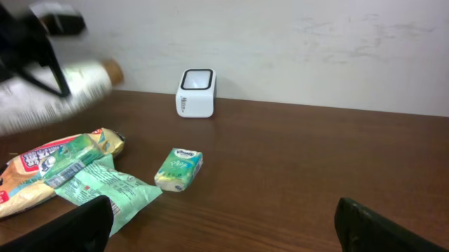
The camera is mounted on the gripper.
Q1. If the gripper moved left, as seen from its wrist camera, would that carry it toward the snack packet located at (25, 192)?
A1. Yes

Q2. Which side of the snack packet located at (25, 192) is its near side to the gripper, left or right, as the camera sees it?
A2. Right

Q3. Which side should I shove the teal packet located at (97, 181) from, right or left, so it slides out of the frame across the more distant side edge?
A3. Left

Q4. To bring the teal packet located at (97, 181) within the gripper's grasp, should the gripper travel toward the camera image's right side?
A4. No

